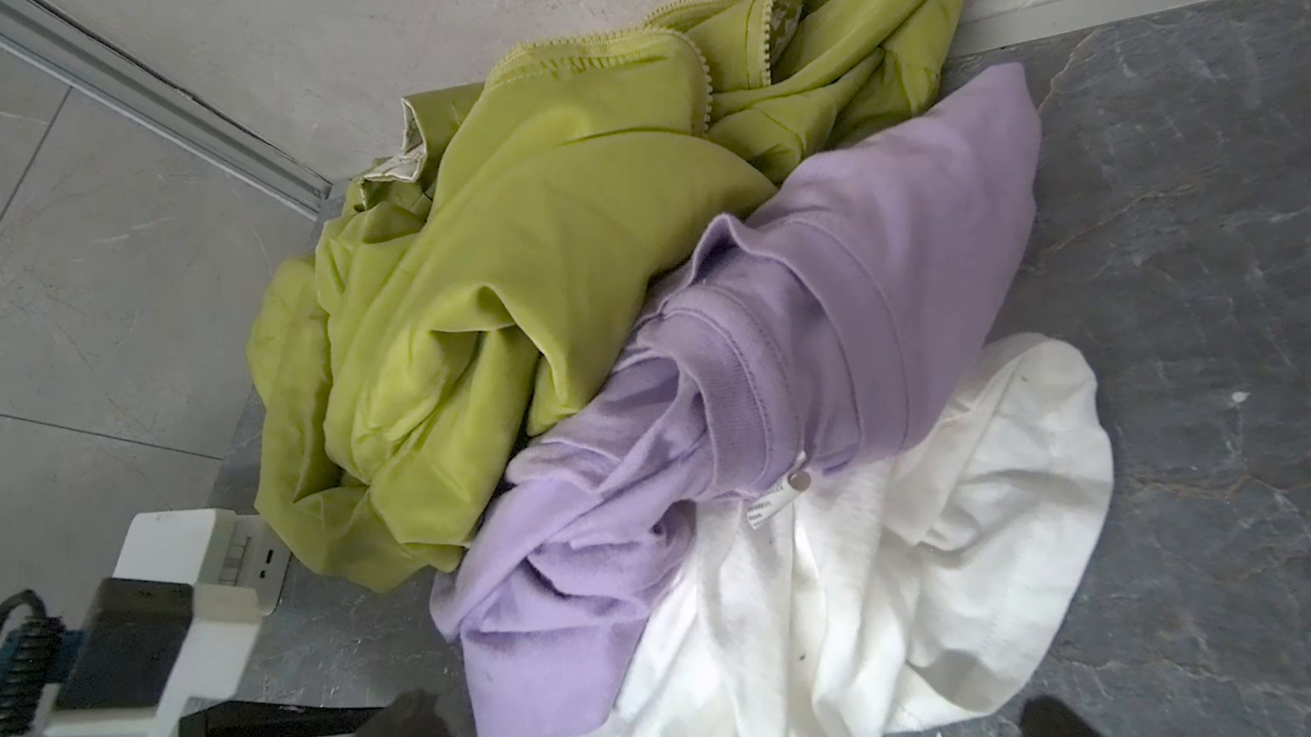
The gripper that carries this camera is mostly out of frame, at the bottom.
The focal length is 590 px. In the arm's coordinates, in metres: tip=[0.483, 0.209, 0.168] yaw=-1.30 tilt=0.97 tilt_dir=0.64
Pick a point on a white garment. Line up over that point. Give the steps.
White garment: at (882, 587)
Where the gripper would land: (902, 683)
Offset right in the picture ≈ 0.000 m
Offset up in the picture ≈ 0.028 m
Picture right, in the arm's axes = (cos(yaw), sin(yaw)) = (cos(-1.30), sin(-1.30)) = (0.267, -0.964)
Picture up, in the arm's axes = (-sin(yaw), cos(yaw)) = (0.964, 0.267)
Move = offset right × picture right + offset up × picture up = 0.000 × (0.267, -0.964) + 0.028 × (0.964, 0.267) = (0.027, 0.007) m
New position = tip + move = (0.483, 0.209) + (0.027, 0.007) = (0.510, 0.216) m
Length of the move = √(0.027² + 0.007²) = 0.028 m
Lined up to begin with (within 0.02 m)? 0.028 ≥ 0.02, so no
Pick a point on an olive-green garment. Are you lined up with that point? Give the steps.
Olive-green garment: at (472, 317)
Where the gripper would land: (902, 683)
Offset right in the picture ≈ -0.093 m
Offset up in the picture ≈ 0.098 m
Picture right, in the arm's axes = (cos(yaw), sin(yaw)) = (cos(-1.30), sin(-1.30)) = (0.267, -0.964)
Picture up, in the arm's axes = (-sin(yaw), cos(yaw)) = (0.964, 0.267)
Move = offset right × picture right + offset up × picture up = -0.093 × (0.267, -0.964) + 0.098 × (0.964, 0.267) = (0.070, 0.116) m
New position = tip + move = (0.483, 0.209) + (0.070, 0.116) = (0.553, 0.325) m
Length of the move = √(0.070² + 0.116²) = 0.135 m
Lined up (within 0.02 m)? 0.135 ≥ 0.02, so no
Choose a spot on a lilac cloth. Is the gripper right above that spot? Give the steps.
Lilac cloth: at (834, 317)
Where the gripper would land: (902, 683)
Offset right in the picture ≈ 0.007 m, after correcting for the viewing angle (in raw pixels, the point is left of the landing spot)
Offset up in the picture ≈ 0.097 m
Picture right, in the arm's axes = (cos(yaw), sin(yaw)) = (cos(-1.30), sin(-1.30)) = (0.267, -0.964)
Picture up, in the arm's axes = (-sin(yaw), cos(yaw)) = (0.964, 0.267)
Move = offset right × picture right + offset up × picture up = 0.007 × (0.267, -0.964) + 0.097 × (0.964, 0.267) = (0.095, 0.019) m
New position = tip + move = (0.483, 0.209) + (0.095, 0.019) = (0.578, 0.228) m
Length of the move = √(0.095² + 0.019²) = 0.097 m
Lined up (within 0.02 m)? 0.097 ≥ 0.02, so no
